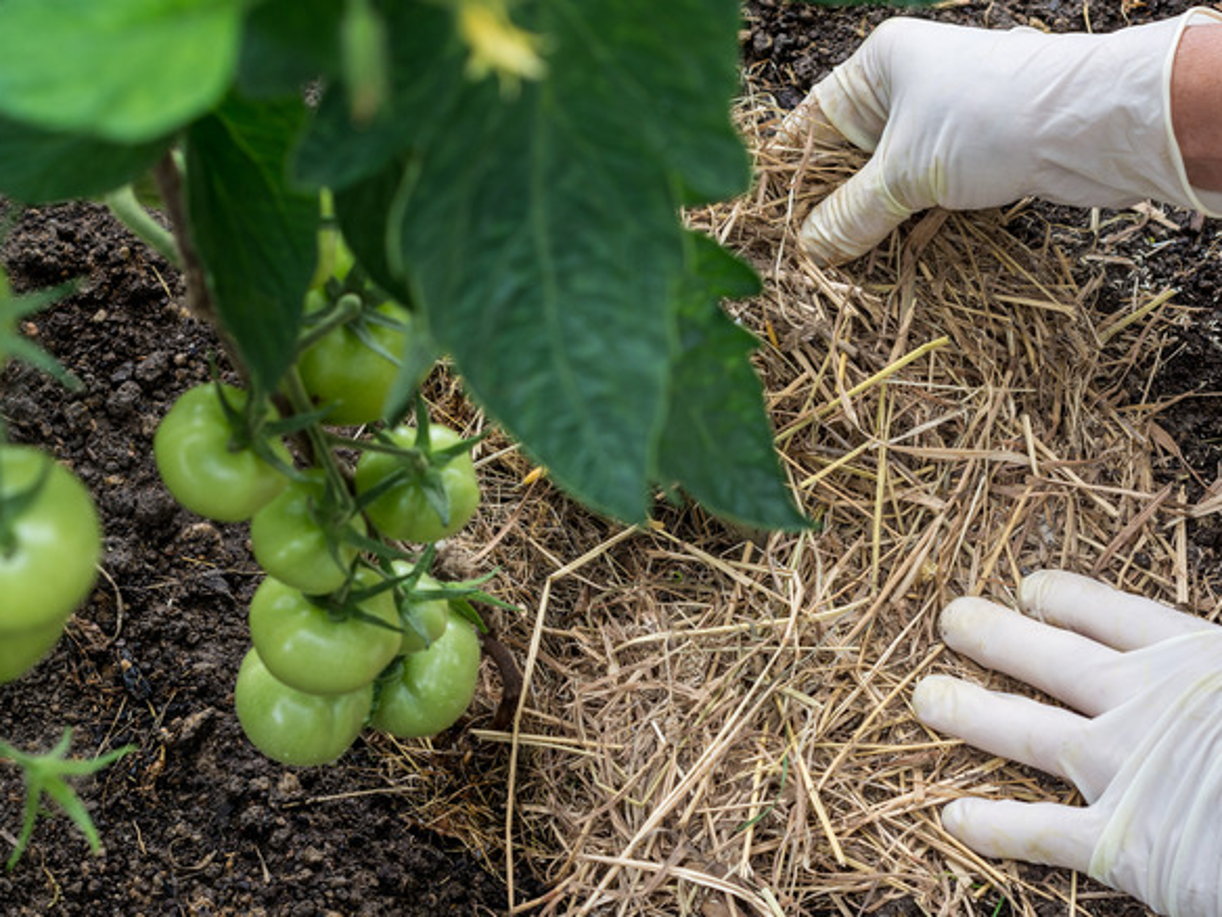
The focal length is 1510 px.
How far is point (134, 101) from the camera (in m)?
0.325
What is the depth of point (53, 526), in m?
0.419
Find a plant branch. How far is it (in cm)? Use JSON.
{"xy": [191, 258], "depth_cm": 47.0}
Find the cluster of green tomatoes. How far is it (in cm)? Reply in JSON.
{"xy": [335, 534], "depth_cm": 54.8}
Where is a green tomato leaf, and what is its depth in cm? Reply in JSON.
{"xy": [254, 229], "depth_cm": 45.5}
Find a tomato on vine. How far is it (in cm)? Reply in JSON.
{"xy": [1, 541], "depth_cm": 41.0}
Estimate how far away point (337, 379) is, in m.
0.558
